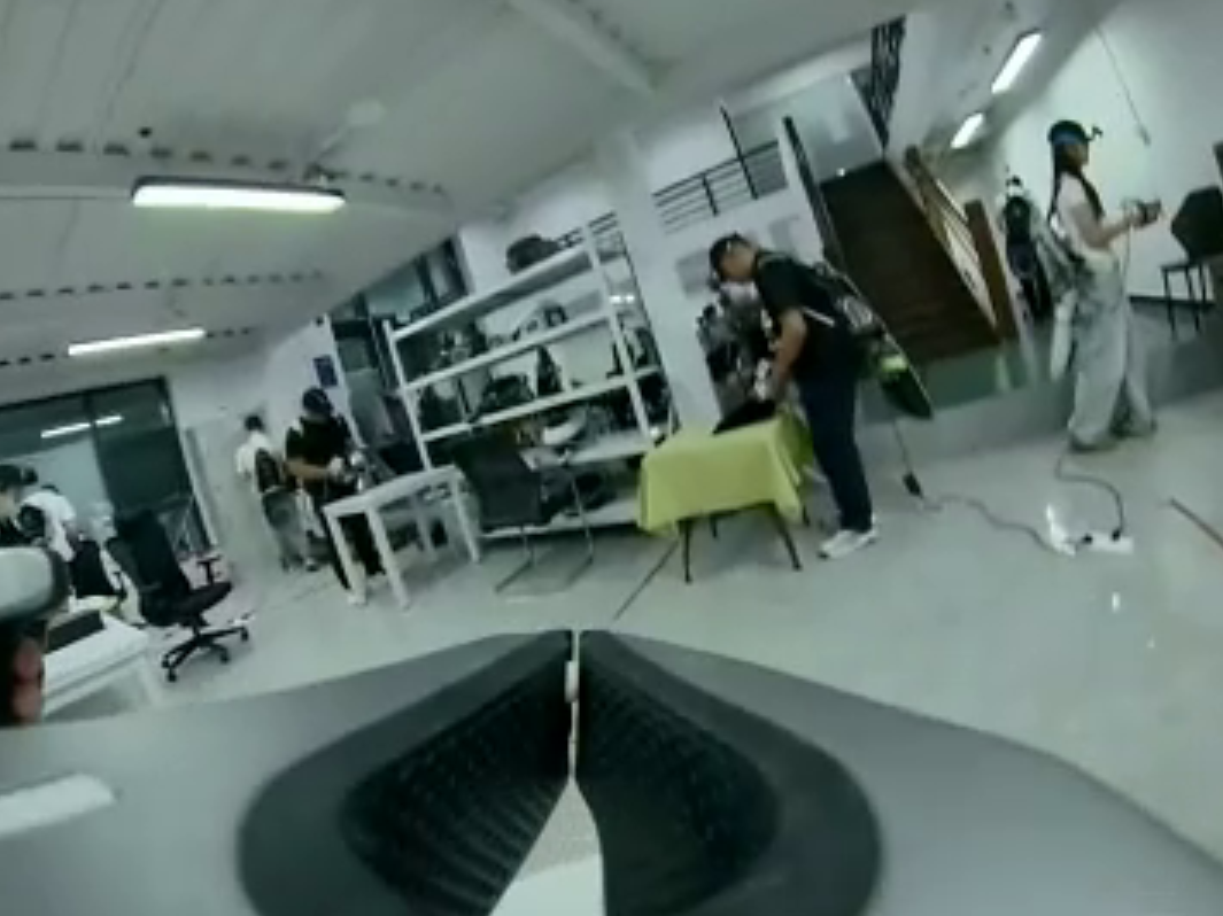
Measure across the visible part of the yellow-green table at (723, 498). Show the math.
Real size ≈ 43.1 cm
Opposite edges: (640, 509), (807, 487)
Size in pixels = √((807 - 640)² + (509 - 487)²) = 168 px
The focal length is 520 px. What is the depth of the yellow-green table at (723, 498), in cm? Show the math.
Depth = focal length × real size / size in pixels = 520 × 43.1 / 168 = 133.4 cm
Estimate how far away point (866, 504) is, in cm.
125.7
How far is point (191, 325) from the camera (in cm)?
234.8
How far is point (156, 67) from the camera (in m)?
0.885
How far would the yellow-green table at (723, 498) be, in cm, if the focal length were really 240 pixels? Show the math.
Depth = focal length × real size / size in pixels = 240 × 43.1 / 168 = 61.6 cm
